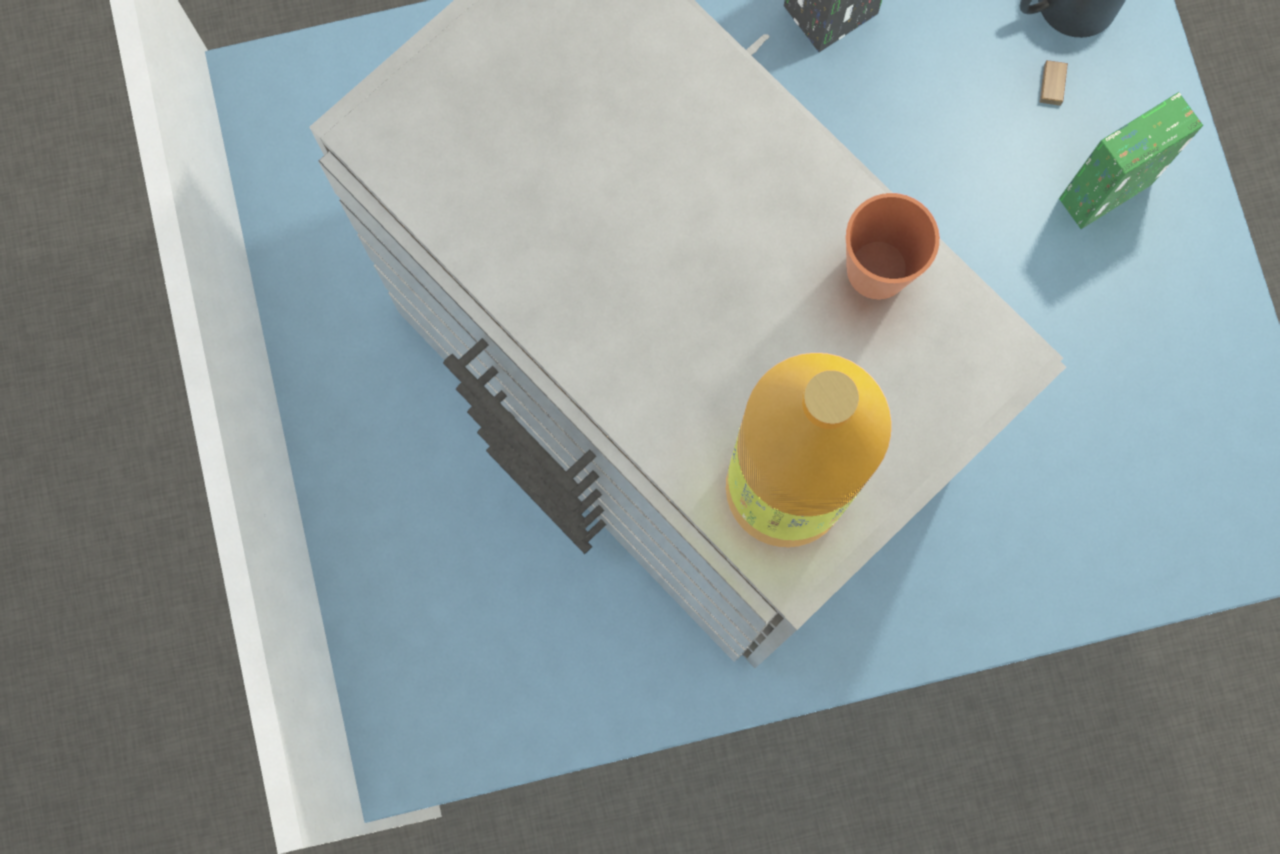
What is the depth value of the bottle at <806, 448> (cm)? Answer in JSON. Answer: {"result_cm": 99}
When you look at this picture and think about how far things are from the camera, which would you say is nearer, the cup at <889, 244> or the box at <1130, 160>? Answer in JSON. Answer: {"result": "cup"}
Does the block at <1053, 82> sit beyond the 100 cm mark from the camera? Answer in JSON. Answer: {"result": true}
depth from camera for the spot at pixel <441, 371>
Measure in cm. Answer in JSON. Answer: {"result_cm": 177}
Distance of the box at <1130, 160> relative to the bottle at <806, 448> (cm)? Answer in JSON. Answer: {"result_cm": 78}
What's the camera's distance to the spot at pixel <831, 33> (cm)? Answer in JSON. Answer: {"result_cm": 180}
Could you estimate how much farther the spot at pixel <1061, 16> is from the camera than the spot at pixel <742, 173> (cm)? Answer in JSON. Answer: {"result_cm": 50}
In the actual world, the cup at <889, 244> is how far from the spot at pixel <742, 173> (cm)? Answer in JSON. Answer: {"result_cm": 12}
